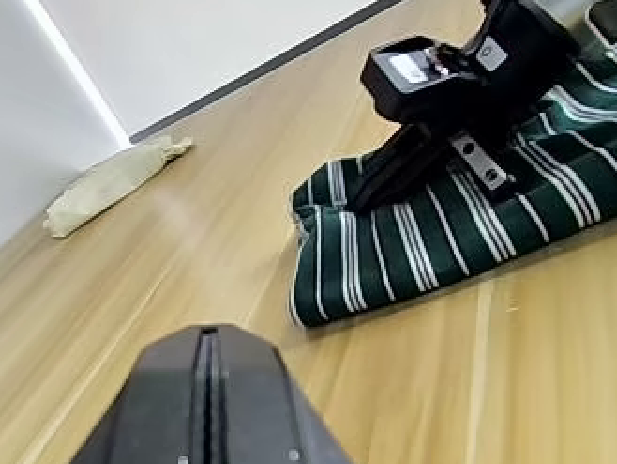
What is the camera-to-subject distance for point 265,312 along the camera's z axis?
336 millimetres

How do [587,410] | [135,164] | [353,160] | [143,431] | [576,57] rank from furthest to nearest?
[135,164] > [353,160] > [576,57] > [587,410] > [143,431]

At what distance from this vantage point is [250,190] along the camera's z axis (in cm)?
52.5

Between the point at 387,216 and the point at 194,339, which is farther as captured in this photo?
the point at 387,216

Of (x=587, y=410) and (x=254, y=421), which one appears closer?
(x=254, y=421)

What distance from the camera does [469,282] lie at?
284mm

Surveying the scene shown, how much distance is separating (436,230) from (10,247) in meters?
0.690

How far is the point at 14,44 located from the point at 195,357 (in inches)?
38.22

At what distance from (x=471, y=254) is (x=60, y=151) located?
809mm

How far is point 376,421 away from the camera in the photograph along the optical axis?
0.234m

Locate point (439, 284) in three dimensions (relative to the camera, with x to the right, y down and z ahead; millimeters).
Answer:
(61, 26, 286)

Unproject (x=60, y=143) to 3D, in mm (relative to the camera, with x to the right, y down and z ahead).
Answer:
(-416, -152, 915)

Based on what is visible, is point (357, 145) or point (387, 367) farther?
point (357, 145)

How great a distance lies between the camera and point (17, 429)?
0.336m

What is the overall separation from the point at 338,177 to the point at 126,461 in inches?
13.74

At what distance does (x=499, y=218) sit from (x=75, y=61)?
2.831 ft

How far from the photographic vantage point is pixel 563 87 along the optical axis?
36.7cm

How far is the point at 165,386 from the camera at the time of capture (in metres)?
0.071

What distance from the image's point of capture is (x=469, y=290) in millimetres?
280

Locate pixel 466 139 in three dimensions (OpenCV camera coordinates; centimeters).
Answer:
(7.9, -4.6, 31.9)

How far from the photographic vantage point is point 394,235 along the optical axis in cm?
31.6

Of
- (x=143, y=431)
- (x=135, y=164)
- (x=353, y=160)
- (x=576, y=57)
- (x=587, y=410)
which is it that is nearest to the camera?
(x=143, y=431)

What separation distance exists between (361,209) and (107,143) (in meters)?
0.776
